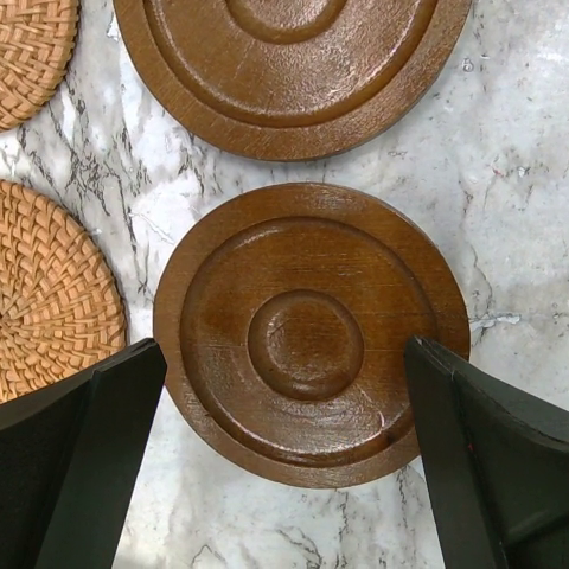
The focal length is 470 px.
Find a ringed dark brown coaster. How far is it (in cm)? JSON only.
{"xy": [273, 80], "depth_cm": 14.2}
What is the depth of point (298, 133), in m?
0.142
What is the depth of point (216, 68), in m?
0.144
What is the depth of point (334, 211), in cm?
14.4
